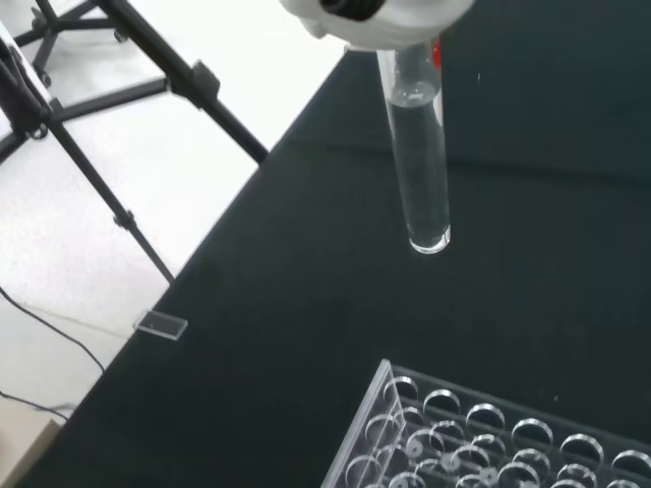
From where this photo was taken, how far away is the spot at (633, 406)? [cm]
39.5
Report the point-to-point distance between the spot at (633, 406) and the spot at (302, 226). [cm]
30.5
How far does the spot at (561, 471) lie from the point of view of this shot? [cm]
37.0
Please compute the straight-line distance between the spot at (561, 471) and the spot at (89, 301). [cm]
135.6
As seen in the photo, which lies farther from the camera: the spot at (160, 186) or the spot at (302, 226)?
spot at (160, 186)
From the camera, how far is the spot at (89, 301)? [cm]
152.0
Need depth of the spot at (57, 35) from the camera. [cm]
223.1
